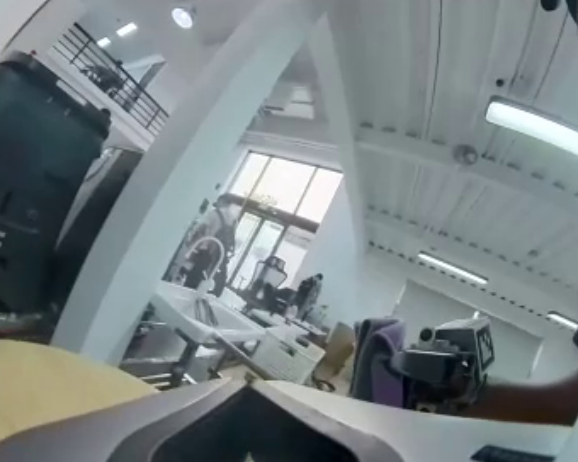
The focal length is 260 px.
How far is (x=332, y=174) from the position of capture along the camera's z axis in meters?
5.483

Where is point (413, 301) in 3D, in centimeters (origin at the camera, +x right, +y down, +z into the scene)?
(231.3, 125.7, 448.1)

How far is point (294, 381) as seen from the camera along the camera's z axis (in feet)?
3.022

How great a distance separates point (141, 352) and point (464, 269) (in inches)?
159.79

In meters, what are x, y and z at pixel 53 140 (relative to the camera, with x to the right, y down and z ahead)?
(-0.758, -0.320, 0.620)

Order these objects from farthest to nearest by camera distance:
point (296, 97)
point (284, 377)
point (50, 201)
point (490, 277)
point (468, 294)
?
1. point (296, 97)
2. point (468, 294)
3. point (490, 277)
4. point (284, 377)
5. point (50, 201)

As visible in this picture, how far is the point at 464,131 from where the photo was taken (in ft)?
6.155

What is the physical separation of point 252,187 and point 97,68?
4151 mm

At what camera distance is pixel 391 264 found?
15.328 ft

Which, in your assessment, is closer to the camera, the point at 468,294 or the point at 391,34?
the point at 391,34

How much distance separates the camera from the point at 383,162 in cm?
281.3

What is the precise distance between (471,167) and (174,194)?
2299 mm

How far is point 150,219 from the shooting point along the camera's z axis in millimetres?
767

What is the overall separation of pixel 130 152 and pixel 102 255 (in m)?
0.594

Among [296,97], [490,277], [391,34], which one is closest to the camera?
[391,34]

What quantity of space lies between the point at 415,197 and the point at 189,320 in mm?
3100

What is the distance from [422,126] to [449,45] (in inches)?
31.27

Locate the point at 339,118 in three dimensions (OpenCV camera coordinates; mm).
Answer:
(442, -967, 2142)

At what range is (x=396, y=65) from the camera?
5.495ft

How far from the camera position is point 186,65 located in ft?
16.639

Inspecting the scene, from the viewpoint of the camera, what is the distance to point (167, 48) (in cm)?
462.7

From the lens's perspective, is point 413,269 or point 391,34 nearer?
point 391,34

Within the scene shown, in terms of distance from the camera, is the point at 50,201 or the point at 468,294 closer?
the point at 50,201
